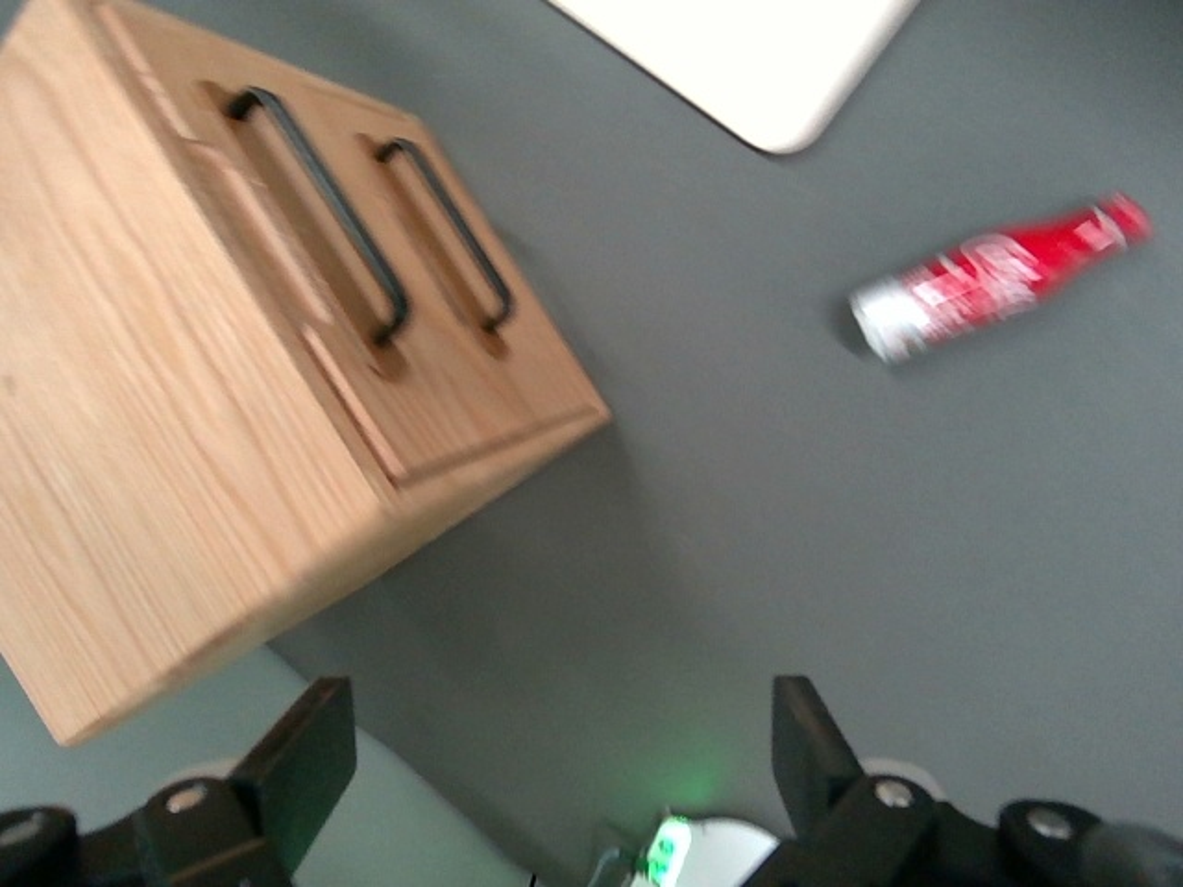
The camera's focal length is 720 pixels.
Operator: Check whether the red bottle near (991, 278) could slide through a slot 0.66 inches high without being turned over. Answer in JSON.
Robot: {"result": false}
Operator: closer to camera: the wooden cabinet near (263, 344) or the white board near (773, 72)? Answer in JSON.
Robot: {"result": "wooden cabinet"}
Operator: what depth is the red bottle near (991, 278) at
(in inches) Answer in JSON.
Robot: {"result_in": 20.2}
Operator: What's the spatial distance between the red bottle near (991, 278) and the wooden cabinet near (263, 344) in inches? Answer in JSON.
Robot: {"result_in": 19.1}
